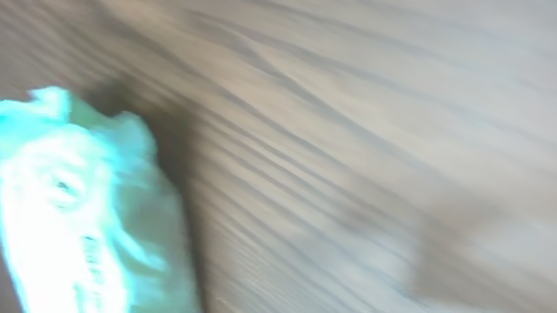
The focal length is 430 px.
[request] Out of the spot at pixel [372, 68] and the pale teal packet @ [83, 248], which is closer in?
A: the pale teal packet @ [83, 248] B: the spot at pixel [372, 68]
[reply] B: the spot at pixel [372, 68]
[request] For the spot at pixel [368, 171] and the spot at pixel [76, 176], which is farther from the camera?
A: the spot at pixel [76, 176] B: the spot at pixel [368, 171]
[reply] A: the spot at pixel [76, 176]
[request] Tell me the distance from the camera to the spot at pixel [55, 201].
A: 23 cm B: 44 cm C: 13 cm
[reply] C: 13 cm
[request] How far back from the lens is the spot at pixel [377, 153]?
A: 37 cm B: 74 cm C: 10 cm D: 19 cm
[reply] C: 10 cm
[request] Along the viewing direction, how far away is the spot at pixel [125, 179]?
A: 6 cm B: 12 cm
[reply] B: 12 cm
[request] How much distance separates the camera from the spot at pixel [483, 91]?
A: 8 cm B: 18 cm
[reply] A: 8 cm
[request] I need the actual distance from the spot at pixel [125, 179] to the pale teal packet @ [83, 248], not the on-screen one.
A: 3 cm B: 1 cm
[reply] A: 3 cm
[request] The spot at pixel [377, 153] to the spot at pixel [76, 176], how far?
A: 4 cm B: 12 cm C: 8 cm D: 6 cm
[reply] C: 8 cm
